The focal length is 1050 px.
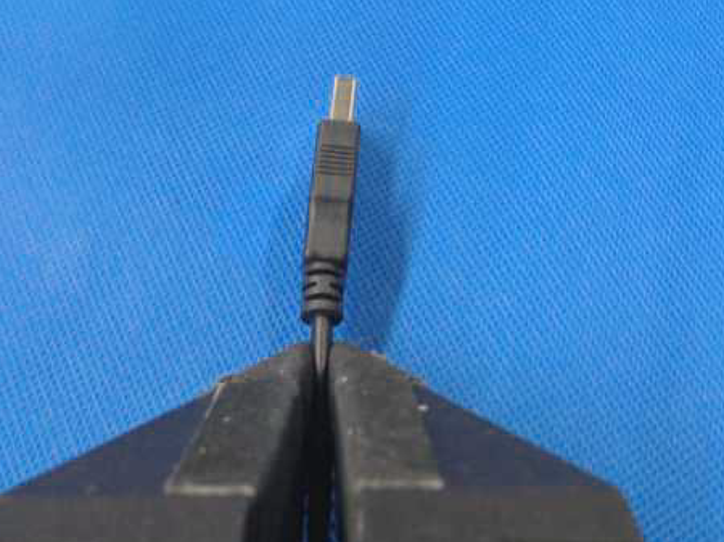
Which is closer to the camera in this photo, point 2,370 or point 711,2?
point 2,370

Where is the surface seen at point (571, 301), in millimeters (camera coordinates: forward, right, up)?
(164, 33, -5)

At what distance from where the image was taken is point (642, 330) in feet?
0.53

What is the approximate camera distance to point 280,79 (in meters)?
0.19

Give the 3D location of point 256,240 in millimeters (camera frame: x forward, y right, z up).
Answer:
(173, -17, 5)

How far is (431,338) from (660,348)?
0.04 m

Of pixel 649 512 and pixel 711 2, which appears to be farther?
pixel 711 2

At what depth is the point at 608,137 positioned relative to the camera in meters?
0.18

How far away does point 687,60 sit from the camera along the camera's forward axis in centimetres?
18.8

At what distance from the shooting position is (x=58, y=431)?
6.57 inches

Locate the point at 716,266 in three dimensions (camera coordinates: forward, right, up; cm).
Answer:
(16.7, 5.6, 0.1)

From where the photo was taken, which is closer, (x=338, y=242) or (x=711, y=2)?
(x=338, y=242)

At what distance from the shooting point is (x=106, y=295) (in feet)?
0.56

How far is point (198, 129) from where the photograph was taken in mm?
186

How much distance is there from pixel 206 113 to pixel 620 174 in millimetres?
73

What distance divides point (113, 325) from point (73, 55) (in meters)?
0.06

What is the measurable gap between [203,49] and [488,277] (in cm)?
7.1

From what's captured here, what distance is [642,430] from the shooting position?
15.3 cm

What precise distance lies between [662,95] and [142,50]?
0.09 m

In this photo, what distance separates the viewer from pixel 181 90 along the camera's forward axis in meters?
0.19

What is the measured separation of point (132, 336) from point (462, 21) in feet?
0.28
